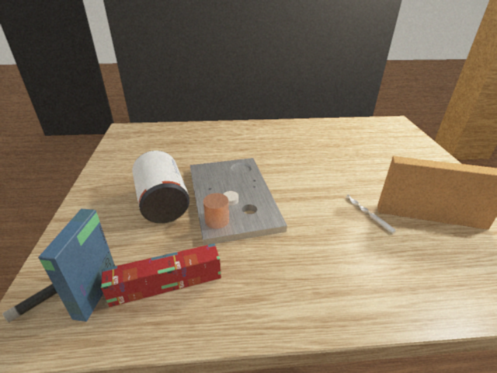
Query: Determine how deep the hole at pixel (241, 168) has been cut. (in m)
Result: 0.004
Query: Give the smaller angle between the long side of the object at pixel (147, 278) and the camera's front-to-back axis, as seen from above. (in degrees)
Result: 71
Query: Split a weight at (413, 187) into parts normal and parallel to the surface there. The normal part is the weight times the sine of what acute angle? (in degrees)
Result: 0
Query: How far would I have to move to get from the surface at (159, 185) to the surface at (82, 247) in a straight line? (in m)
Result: 0.140
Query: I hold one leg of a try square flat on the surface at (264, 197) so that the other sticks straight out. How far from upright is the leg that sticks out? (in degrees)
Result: 0
